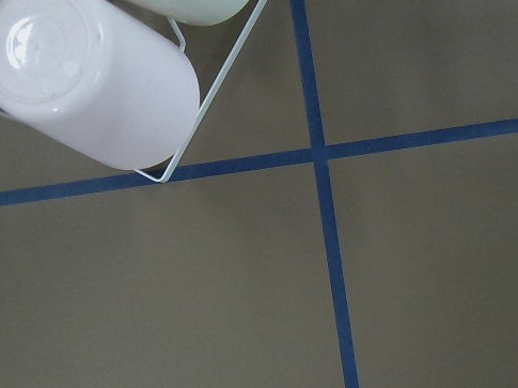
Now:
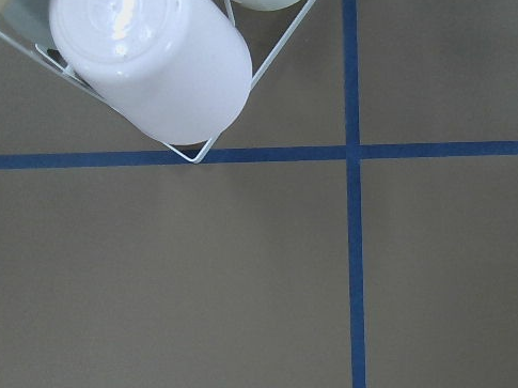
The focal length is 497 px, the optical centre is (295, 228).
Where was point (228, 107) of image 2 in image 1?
[176, 128]
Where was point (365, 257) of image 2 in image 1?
[343, 256]
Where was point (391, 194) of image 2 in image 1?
[362, 191]
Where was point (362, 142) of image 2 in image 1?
[327, 143]
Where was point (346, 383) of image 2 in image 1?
[338, 384]
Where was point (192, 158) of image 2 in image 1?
[159, 178]
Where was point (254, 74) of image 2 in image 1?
[208, 89]
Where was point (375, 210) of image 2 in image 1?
[348, 208]
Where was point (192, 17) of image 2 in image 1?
[118, 47]
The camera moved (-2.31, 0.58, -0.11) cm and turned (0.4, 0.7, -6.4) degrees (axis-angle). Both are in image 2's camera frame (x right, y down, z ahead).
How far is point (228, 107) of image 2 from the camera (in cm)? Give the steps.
Same point in image 1: (176, 128)
Lens distortion: small
Without the rotation = (176, 128) rotated by (-0.4, -0.7, 6.4) degrees = (181, 118)
Shift in x = 181 − 228 = -47 px
Pixels from centre = 181 − 295 = -114 px
Depth = (focal length × move right − pixels from centre × move ahead) / shift = (497 × (-2.31) − (-114) × (-0.11)) / (-47) = (-1148.07 − 12.54) / (-47) = -1160.61 / (-47) = 24.7 cm
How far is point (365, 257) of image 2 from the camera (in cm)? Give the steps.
Same point in image 1: (343, 256)
Lens distortion: small
Without the rotation = (343, 256) rotated by (-0.4, -0.7, 6.4) degrees = (333, 264)
Shift in x = 333 − 365 = -32 px
Pixels from centre = 333 − 295 = 38 px
Depth = (focal length × move right − pixels from centre × move ahead) / shift = (497 × (-2.31) − 38 × (-0.11)) / (-32) = (-1148.07 − (-4.18)) / (-32) = -1143.89 / (-32) = 35.7 cm
